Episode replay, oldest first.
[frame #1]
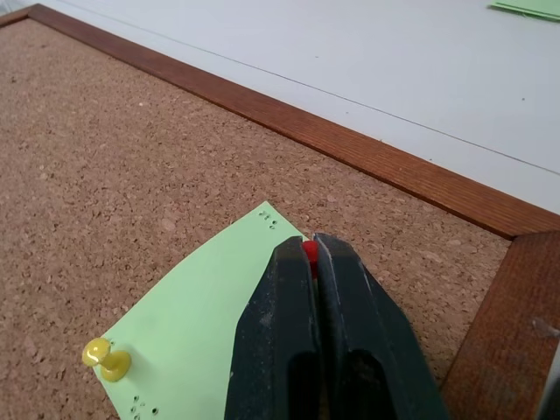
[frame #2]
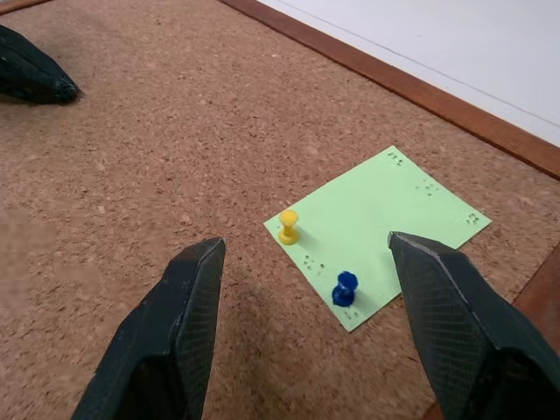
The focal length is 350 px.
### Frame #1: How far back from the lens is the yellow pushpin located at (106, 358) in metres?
approx. 0.085 m

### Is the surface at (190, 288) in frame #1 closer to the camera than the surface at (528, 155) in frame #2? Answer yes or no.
yes

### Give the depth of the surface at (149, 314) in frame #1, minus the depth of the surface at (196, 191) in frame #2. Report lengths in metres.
-0.044 m

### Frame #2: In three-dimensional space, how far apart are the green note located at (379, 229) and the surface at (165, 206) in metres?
approx. 0.086 m

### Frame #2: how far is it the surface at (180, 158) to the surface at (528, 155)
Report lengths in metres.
approx. 0.155 m

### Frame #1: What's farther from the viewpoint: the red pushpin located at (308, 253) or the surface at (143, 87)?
the surface at (143, 87)

